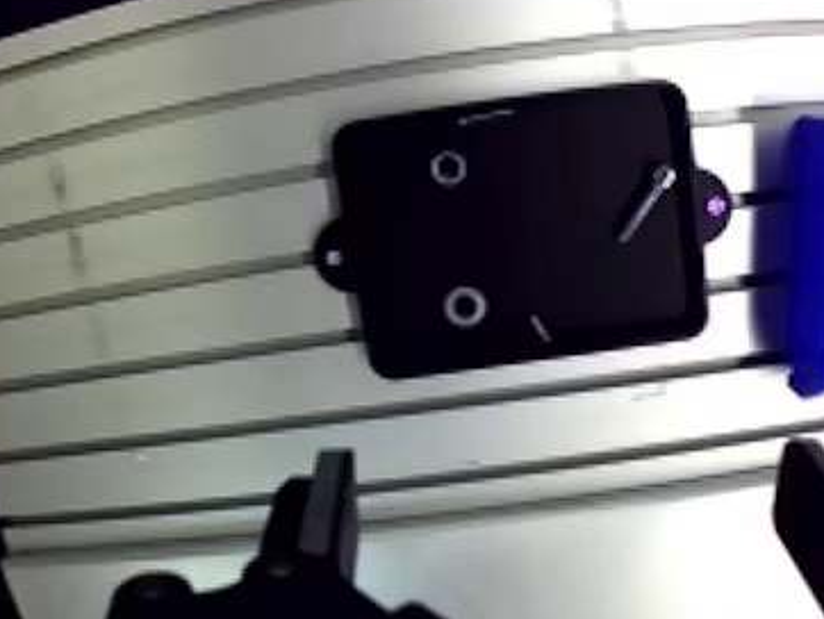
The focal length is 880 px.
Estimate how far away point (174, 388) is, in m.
0.537
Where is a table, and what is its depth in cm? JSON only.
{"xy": [139, 226], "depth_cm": 50.7}
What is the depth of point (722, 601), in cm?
55.2
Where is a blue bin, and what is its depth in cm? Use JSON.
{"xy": [818, 271], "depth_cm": 44.7}
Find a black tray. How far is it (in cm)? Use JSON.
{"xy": [561, 249], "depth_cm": 49.0}
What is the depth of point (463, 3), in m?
0.459
